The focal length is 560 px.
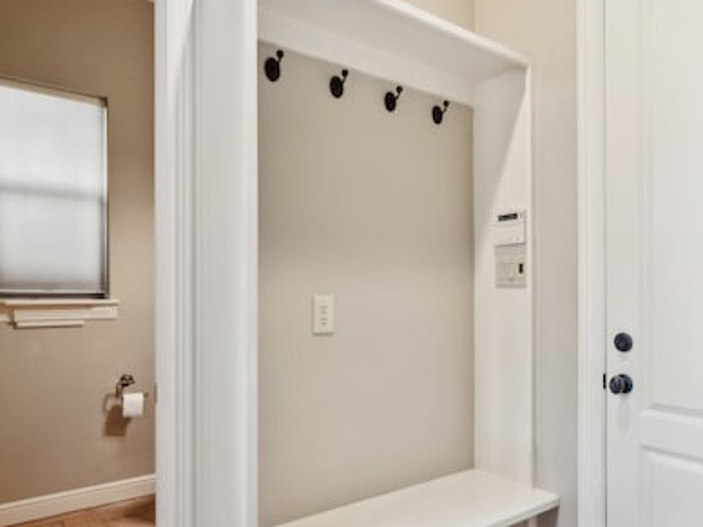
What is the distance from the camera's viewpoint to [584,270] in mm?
1779

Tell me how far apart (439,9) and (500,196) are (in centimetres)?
76

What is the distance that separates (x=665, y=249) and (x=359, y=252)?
3.17 feet

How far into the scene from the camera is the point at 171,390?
1604mm

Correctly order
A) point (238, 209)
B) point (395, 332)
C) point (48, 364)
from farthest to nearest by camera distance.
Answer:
point (48, 364) → point (395, 332) → point (238, 209)

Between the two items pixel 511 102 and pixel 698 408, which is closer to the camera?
pixel 698 408

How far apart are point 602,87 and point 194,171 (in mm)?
1290

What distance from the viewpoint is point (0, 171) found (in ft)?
9.92

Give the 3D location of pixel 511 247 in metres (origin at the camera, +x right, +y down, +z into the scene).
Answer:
(0.60, -0.06, 2.05)

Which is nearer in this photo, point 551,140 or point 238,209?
point 238,209

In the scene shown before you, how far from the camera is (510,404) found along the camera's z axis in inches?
80.5

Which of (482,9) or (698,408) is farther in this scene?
(482,9)

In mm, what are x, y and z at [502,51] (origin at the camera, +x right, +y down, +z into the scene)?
(528, -734, 1919)

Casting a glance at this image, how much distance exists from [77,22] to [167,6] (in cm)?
195

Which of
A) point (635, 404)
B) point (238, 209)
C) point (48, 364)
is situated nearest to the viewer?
point (238, 209)

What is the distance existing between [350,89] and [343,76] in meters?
0.06

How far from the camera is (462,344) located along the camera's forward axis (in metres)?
2.17

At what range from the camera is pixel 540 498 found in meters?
1.85

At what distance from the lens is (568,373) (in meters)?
1.85

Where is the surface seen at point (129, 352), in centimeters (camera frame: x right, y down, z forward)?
(-125, 51, 331)

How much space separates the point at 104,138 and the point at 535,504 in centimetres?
289

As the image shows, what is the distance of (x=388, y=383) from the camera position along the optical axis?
1990 millimetres

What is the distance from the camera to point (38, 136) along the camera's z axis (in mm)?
3113
